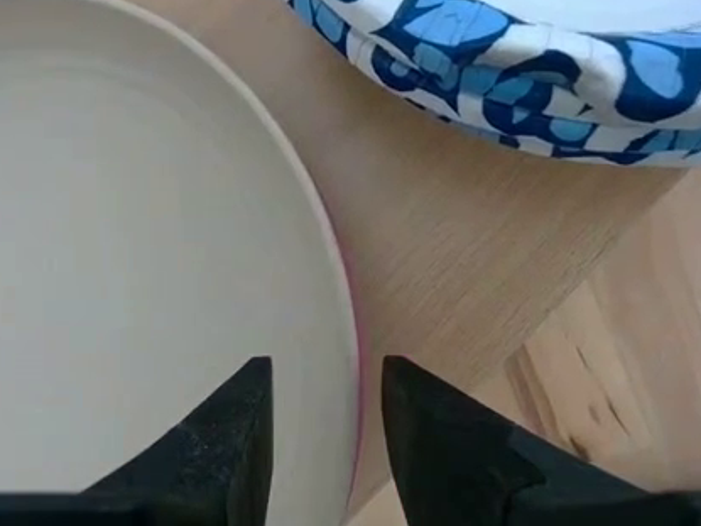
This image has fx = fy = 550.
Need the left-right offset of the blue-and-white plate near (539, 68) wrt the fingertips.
3.5 centimeters to the right.
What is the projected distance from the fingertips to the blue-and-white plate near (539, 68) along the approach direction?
0.7 centimeters.
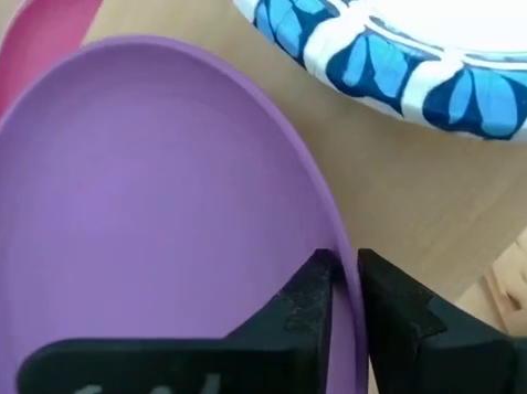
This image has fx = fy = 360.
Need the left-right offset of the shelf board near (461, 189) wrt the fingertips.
3.9 centimeters to the right.
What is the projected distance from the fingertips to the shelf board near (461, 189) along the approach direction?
2.0 centimeters.
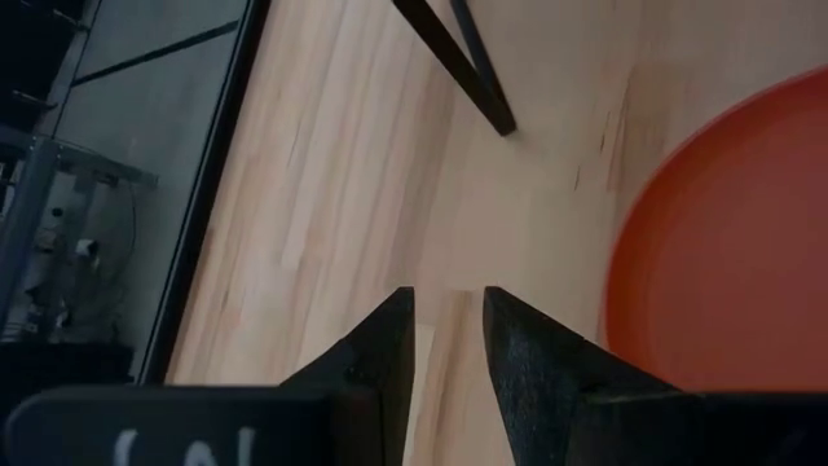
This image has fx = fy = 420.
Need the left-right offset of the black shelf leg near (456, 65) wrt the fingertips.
0.8 centimeters to the right.
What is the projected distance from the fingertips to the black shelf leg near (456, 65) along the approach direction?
12.2 centimeters.
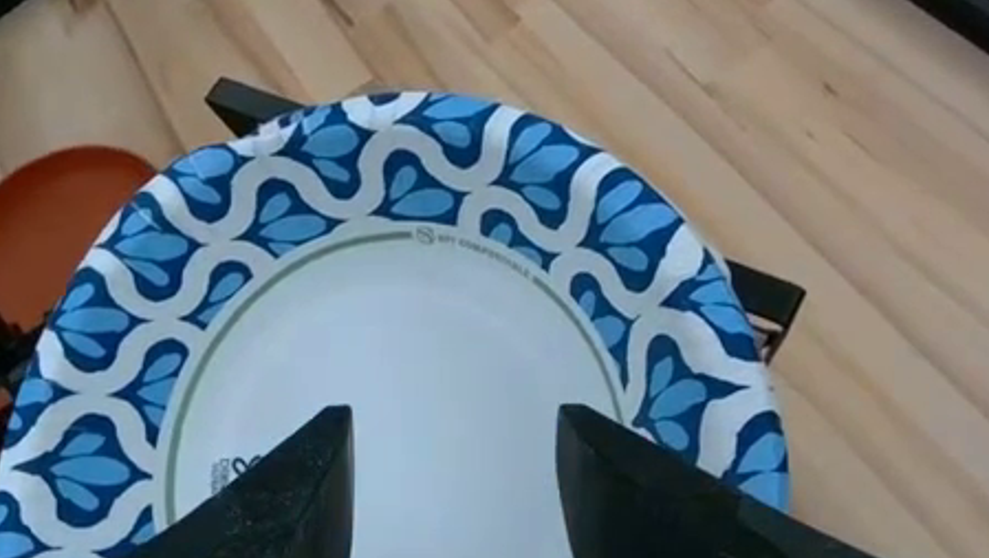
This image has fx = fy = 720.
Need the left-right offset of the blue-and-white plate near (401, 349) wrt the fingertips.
0.9 centimeters to the left.
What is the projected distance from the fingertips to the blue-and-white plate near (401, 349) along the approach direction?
9.4 centimeters.
